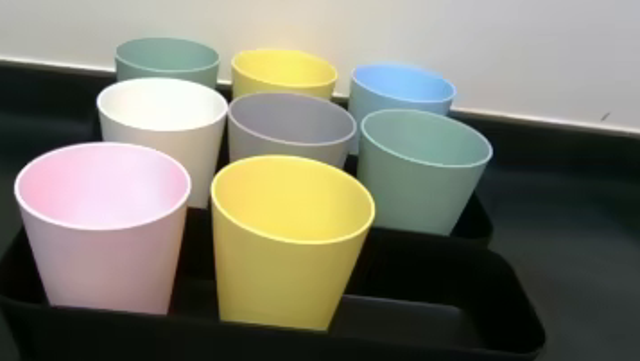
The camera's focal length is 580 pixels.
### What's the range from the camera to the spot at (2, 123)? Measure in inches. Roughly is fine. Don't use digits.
Nineteen inches.

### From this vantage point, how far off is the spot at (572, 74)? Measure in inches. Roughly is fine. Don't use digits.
Twenty-one inches.

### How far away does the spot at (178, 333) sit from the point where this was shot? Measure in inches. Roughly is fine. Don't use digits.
Ten inches.

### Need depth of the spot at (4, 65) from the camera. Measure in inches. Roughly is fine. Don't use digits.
Nineteen inches.

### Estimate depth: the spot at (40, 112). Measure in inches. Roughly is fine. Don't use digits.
Twenty inches.

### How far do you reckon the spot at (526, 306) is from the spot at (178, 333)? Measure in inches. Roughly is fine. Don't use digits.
Seven inches.

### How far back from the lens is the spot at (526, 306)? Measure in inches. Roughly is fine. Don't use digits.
Twelve inches.

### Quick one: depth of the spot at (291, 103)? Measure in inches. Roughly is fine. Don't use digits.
Fifteen inches.

